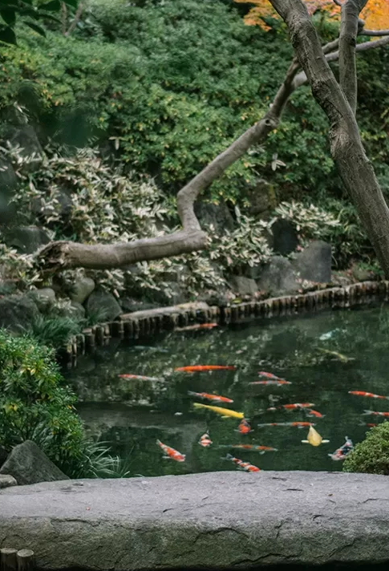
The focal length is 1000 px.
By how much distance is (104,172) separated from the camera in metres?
13.2

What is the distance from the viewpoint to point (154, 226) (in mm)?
13276

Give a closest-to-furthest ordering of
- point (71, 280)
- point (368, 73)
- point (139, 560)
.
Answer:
1. point (139, 560)
2. point (71, 280)
3. point (368, 73)

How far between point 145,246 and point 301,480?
2.42 m

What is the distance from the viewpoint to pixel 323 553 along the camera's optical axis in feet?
16.5

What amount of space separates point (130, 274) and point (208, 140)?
2877 millimetres

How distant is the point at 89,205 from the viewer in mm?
12670

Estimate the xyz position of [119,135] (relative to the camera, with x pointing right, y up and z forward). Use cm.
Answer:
(-104, 208, 1401)

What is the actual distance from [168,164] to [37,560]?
933cm

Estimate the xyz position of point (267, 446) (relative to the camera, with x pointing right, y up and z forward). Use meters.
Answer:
(0.55, -1.21, 7.48)

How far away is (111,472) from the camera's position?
679cm

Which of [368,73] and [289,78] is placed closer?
[289,78]

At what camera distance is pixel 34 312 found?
10.2m

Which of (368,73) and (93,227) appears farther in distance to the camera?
(368,73)

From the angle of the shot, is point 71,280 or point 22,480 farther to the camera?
point 71,280

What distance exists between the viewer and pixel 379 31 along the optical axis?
770 centimetres

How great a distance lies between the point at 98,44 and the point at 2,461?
9.70 meters

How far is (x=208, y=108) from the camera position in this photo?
583 inches

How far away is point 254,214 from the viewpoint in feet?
48.4

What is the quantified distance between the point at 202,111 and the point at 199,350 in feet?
15.9

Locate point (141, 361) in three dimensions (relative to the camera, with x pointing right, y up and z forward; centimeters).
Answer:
(-55, -78, 1033)

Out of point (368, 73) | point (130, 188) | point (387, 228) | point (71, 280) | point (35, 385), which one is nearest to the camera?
point (387, 228)

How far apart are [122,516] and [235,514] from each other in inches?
22.8
